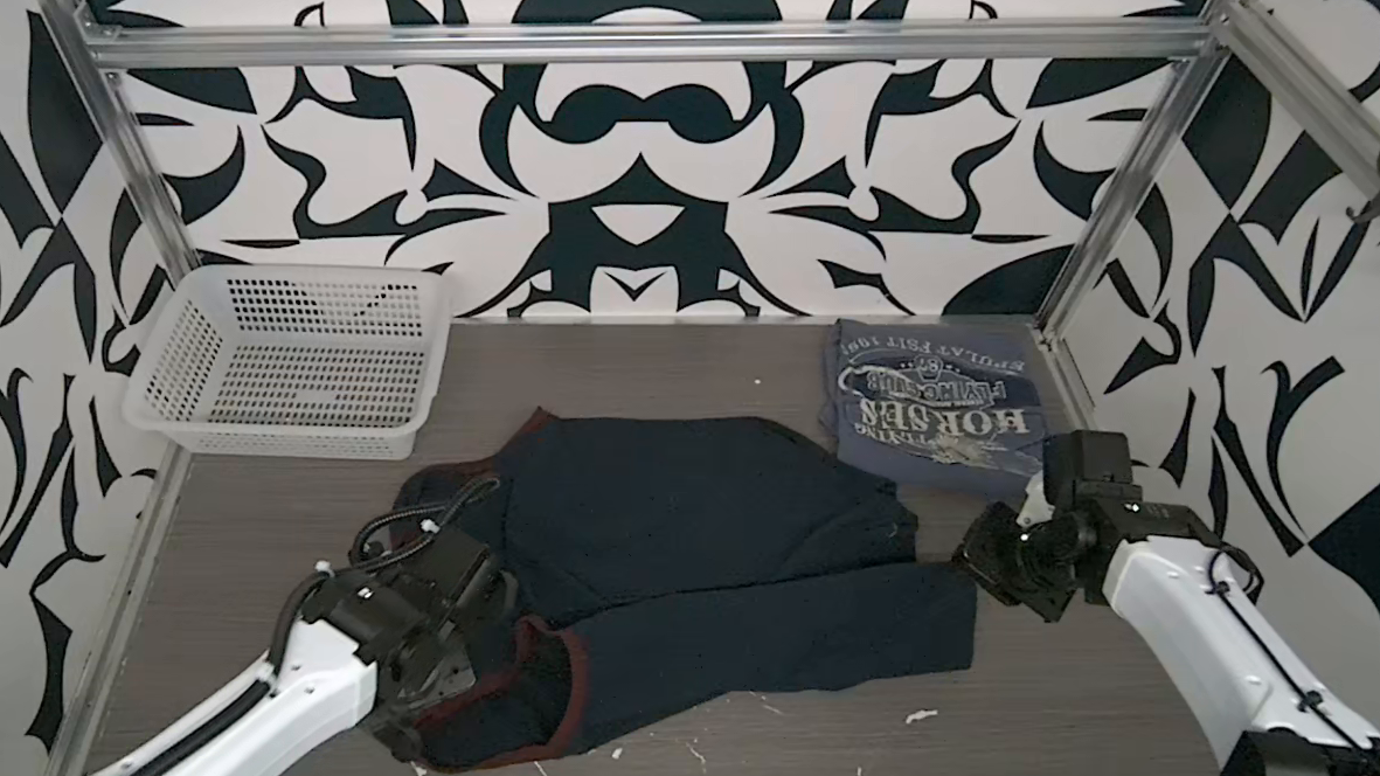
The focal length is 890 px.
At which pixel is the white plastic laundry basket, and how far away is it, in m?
(265, 358), 1.188 m
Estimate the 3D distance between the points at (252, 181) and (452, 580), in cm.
69.1
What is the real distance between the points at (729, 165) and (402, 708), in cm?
73.6
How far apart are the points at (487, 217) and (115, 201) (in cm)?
44.4
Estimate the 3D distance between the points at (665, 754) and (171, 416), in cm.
70.2
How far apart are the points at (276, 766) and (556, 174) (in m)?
0.792
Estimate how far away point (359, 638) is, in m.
0.566
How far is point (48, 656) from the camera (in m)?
0.917
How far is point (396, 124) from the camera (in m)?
1.049
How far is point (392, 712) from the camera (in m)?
0.725
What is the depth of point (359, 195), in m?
1.134
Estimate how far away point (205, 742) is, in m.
0.471
